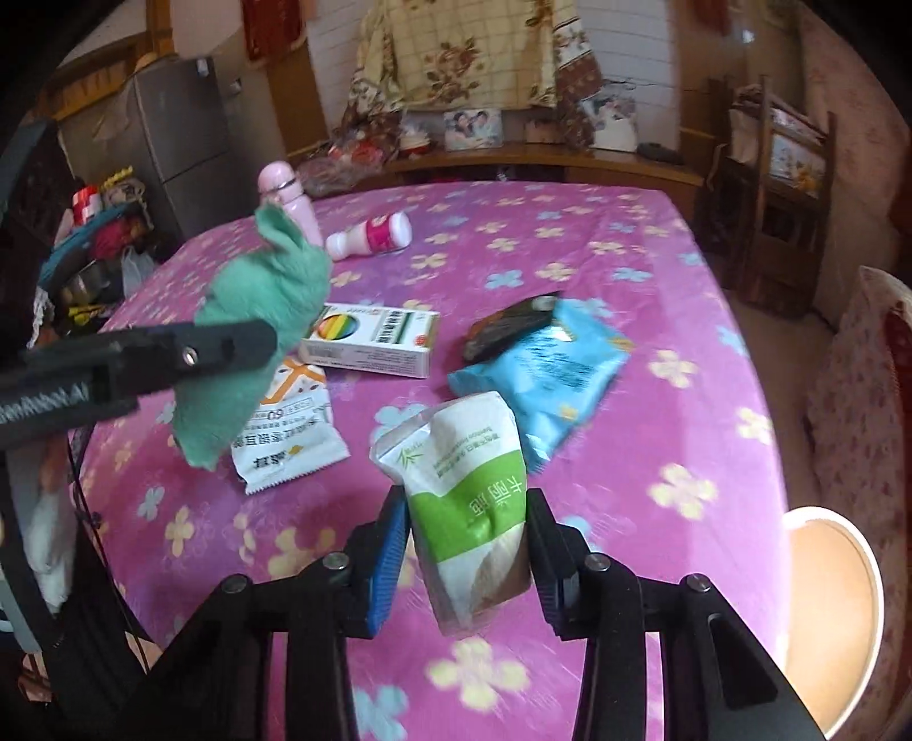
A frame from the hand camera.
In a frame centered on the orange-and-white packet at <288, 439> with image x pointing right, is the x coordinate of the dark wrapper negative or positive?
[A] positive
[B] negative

A

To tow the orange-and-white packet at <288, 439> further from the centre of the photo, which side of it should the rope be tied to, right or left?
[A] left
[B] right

A

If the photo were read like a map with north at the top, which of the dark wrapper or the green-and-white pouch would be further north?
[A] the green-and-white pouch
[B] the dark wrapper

B

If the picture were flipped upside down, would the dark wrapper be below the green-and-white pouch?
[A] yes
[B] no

A

